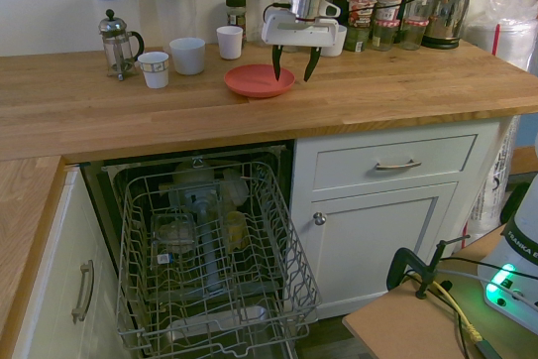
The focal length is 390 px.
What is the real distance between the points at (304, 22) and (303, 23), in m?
0.017
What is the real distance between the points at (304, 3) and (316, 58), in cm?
15.8
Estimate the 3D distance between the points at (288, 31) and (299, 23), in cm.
3.3
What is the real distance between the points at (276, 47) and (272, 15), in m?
0.081
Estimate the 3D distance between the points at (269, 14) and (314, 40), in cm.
13.8
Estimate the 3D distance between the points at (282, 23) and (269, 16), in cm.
3.9
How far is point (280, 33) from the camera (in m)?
0.978
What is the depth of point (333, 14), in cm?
96.6
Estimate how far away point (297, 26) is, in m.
0.980
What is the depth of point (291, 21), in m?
0.967
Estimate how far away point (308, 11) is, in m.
0.937
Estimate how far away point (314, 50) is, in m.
1.032
